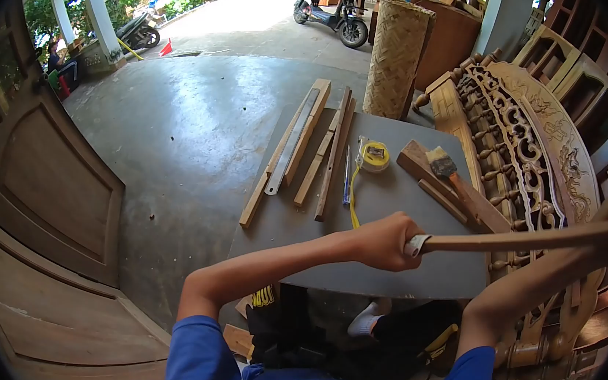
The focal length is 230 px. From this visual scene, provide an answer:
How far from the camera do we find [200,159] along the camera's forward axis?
1.077 m

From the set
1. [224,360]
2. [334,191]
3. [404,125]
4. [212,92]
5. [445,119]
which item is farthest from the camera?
[212,92]

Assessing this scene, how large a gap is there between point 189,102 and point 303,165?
53.15 inches

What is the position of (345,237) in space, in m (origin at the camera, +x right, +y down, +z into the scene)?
(0.048, 0.055, 0.252)

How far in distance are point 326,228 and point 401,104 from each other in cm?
106.6

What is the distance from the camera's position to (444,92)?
1.007 m

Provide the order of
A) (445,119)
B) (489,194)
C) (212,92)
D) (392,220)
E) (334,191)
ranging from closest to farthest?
(392,220) < (334,191) < (489,194) < (445,119) < (212,92)

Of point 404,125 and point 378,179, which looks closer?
point 378,179

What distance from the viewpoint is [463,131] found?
30.10 inches

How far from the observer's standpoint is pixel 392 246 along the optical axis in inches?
9.07

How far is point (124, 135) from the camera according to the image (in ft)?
3.980

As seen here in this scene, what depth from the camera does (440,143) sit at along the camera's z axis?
468mm

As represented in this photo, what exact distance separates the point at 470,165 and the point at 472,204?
0.481m

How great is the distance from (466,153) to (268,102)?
1144 mm

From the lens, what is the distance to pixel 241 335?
0.643 metres

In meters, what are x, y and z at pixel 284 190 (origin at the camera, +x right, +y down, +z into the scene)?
(-0.033, 0.002, 0.390)

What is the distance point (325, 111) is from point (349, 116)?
0.065m

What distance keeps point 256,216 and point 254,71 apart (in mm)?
1585

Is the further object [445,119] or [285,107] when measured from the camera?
[445,119]

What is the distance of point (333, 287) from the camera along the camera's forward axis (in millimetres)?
311

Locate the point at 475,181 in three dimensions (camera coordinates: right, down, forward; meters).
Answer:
(0.595, -0.029, 0.619)

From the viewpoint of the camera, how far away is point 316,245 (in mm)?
252
